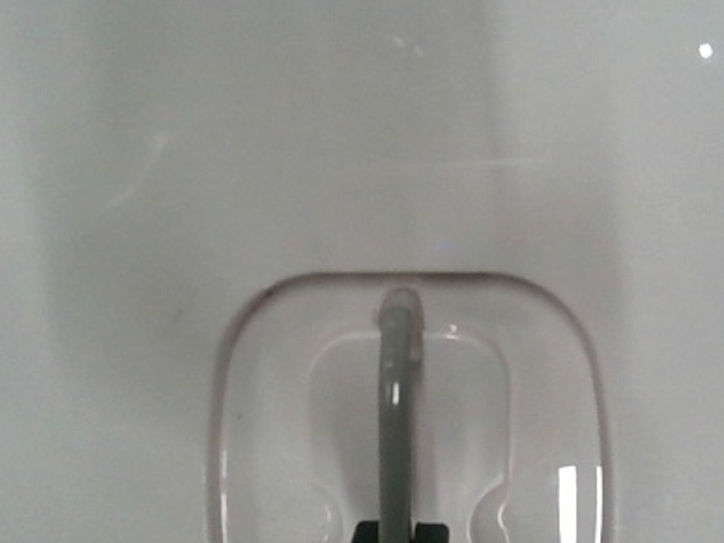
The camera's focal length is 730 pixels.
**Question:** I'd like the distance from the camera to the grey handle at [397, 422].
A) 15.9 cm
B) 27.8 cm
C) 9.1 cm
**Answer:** A)

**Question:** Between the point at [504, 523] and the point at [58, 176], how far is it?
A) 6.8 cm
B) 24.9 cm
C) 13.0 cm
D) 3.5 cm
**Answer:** C)

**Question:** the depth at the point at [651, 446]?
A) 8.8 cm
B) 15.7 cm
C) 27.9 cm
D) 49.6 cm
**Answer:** B)

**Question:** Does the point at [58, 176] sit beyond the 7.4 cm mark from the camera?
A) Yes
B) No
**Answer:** A)

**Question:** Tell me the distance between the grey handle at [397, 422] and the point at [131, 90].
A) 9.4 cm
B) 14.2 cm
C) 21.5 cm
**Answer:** A)

